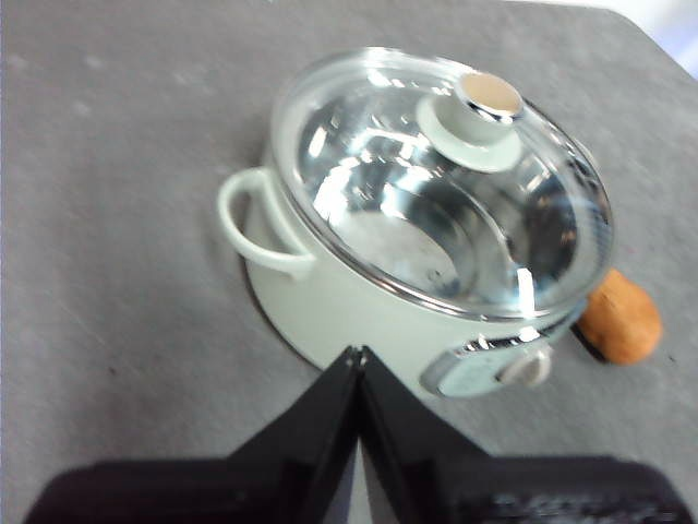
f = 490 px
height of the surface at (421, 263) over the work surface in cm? 2.0
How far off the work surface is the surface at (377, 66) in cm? 13.6
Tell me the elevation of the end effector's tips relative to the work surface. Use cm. 22.1
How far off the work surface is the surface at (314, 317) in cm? 7.6
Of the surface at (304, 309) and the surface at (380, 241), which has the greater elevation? surface at (304, 309)
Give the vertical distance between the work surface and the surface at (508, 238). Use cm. 7.6
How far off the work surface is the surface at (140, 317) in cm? 0.0
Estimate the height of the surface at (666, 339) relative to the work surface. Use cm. 0.0
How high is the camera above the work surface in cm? 34.0
